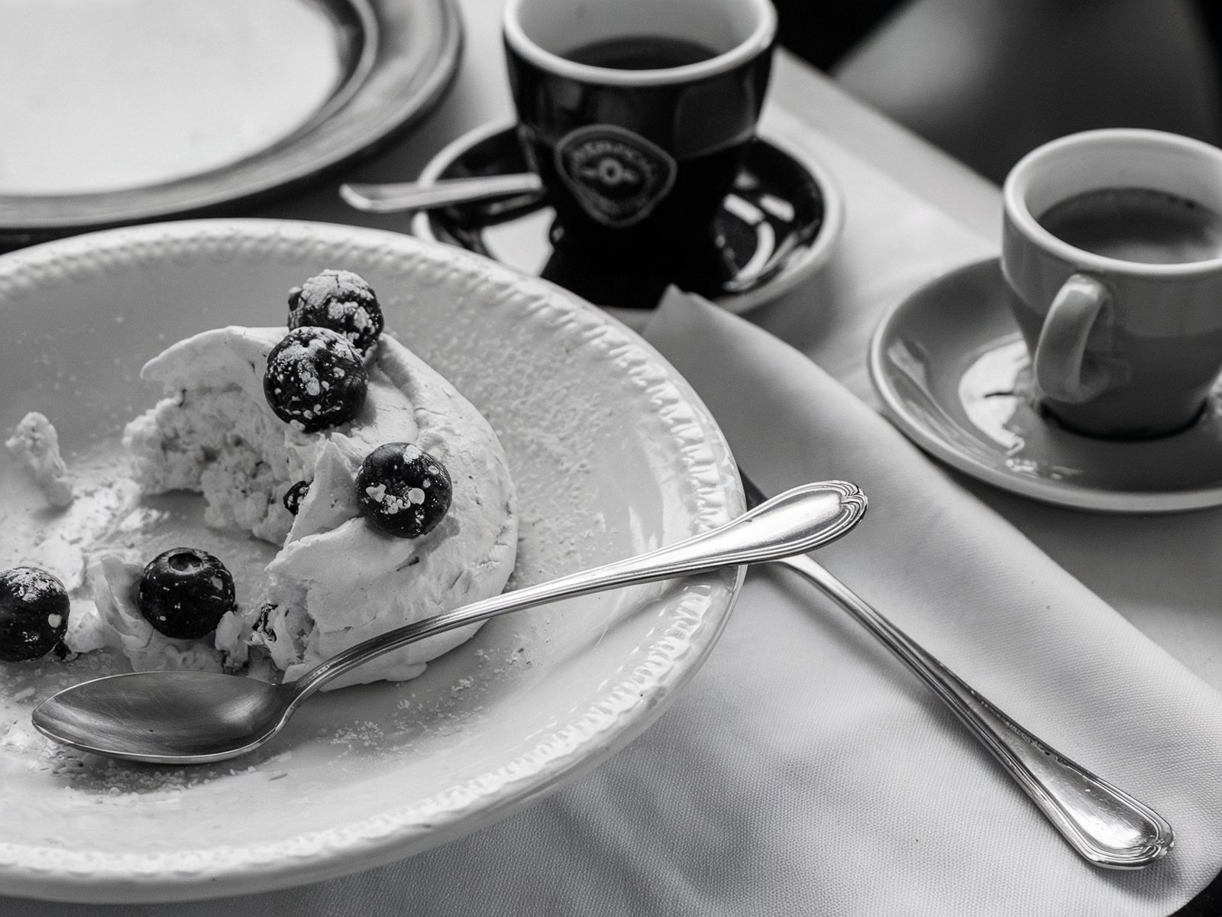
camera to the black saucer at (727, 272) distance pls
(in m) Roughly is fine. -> ~0.47m
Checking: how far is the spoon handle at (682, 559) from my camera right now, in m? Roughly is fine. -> ~0.34m
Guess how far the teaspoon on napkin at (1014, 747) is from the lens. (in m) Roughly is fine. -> ~0.35m
